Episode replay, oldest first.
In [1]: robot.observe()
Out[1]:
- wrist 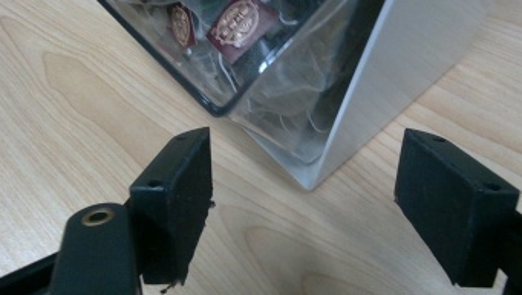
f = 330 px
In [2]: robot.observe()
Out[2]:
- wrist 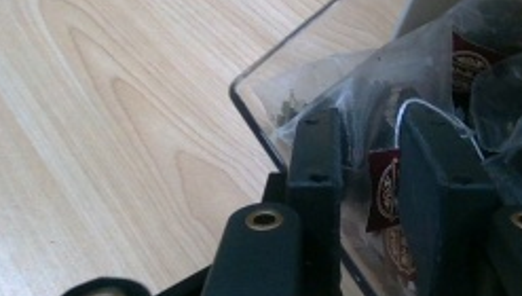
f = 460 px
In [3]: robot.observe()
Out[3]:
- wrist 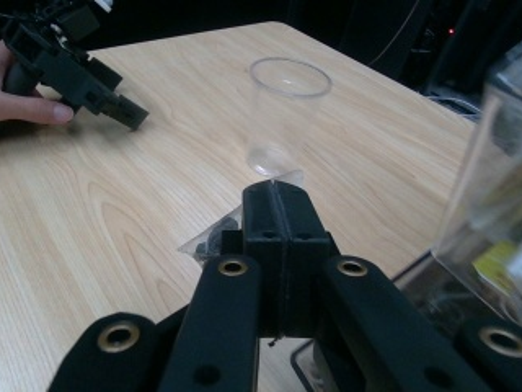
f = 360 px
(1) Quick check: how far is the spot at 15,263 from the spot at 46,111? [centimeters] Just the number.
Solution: 14.0
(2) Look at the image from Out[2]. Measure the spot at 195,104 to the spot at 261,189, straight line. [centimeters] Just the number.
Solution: 5.8
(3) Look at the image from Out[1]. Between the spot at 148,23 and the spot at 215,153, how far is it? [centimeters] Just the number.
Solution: 6.5
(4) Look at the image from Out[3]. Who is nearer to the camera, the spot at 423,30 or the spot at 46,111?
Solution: spot at 46,111
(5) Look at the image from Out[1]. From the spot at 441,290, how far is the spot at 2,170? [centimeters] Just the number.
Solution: 20.1
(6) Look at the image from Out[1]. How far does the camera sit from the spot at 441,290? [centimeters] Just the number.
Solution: 12.5
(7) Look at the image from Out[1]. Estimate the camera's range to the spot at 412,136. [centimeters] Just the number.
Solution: 9.1
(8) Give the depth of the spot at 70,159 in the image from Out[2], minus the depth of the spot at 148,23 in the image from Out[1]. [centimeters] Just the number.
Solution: 7.4
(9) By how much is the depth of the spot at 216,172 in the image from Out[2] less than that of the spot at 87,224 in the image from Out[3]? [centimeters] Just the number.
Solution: 6.1
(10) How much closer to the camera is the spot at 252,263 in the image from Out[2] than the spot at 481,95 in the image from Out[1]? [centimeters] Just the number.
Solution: 11.3
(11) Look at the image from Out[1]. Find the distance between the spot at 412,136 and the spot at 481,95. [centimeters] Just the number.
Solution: 11.9
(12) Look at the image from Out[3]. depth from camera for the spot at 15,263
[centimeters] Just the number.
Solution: 23.3
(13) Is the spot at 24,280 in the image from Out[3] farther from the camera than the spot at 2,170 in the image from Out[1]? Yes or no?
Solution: Yes.
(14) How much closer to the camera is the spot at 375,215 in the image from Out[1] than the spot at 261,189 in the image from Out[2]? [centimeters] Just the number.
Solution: 5.8
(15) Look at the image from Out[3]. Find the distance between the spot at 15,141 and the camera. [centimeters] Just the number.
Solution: 32.0
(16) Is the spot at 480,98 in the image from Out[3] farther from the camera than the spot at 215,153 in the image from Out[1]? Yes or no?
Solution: Yes.
